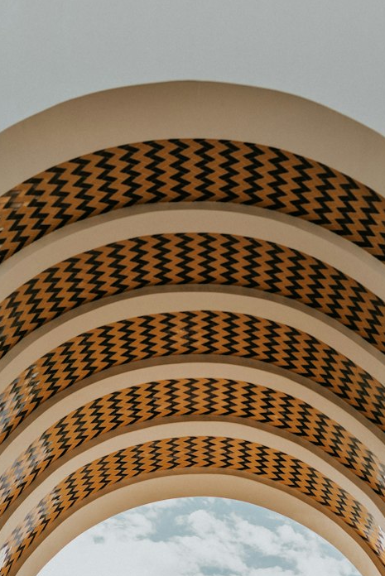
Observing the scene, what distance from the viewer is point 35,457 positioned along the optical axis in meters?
12.2

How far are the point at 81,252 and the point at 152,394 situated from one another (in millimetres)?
3351

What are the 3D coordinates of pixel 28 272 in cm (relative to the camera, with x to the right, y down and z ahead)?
(-112, -11, 917)

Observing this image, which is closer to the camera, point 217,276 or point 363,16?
point 363,16

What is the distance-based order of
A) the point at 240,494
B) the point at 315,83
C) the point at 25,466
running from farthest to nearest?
the point at 240,494 > the point at 25,466 > the point at 315,83

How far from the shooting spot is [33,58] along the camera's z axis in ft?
25.7

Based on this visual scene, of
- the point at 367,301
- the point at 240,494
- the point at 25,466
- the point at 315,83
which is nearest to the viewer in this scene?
the point at 315,83

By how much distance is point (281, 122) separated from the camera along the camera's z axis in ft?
26.4

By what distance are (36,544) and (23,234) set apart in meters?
5.65

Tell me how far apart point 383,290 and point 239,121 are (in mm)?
1728

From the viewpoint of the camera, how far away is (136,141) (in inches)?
326

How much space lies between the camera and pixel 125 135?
8.22 metres

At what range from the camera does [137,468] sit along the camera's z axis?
45.4 ft

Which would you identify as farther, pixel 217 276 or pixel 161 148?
pixel 217 276

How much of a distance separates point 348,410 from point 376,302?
193 cm

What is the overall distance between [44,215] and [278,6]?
2144 mm

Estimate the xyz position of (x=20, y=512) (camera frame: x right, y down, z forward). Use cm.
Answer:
(-159, 206, 1249)

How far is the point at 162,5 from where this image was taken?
26.1 feet

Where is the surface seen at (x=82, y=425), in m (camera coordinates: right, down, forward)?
(-1.01, 1.26, 12.40)

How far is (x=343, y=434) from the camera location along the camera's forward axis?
12123 millimetres

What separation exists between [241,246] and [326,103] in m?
2.36

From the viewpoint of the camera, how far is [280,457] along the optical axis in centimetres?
1351

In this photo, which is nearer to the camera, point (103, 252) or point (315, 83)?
point (315, 83)
